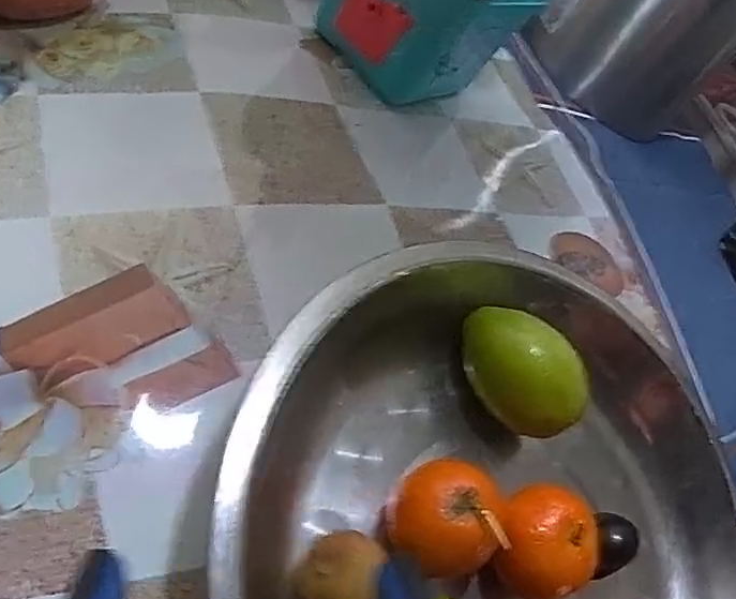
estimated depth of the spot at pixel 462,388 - 24.8 centimeters
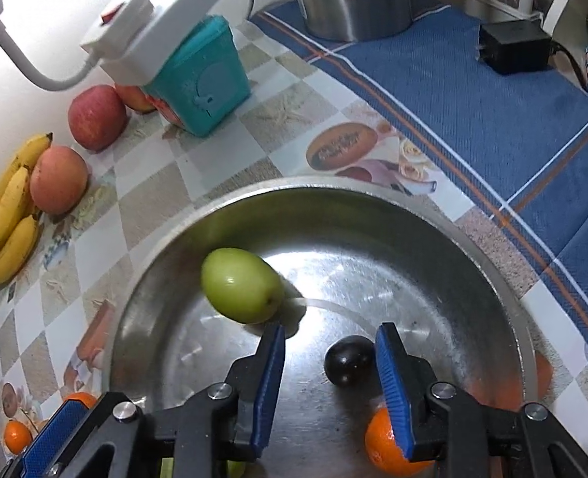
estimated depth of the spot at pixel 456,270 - 14.0 centimeters
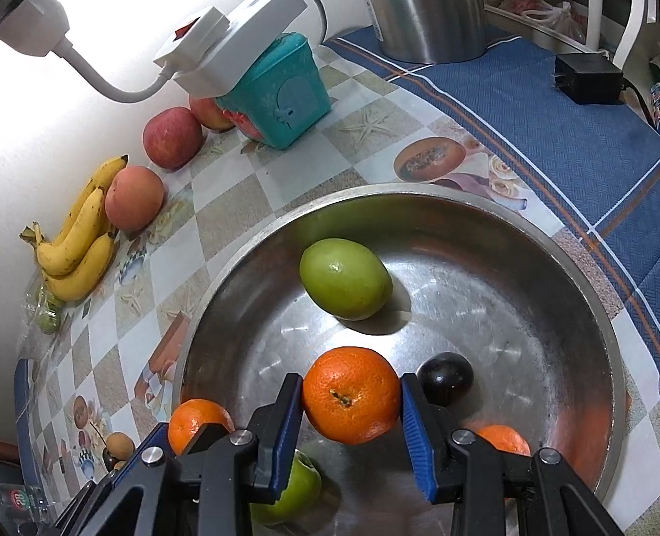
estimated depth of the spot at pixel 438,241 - 15.3 centimeters
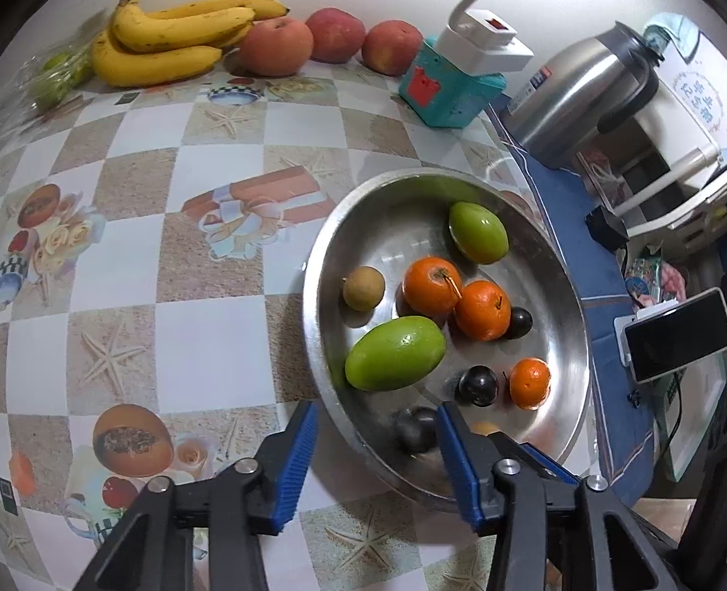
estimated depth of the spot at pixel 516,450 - 12.6 centimeters
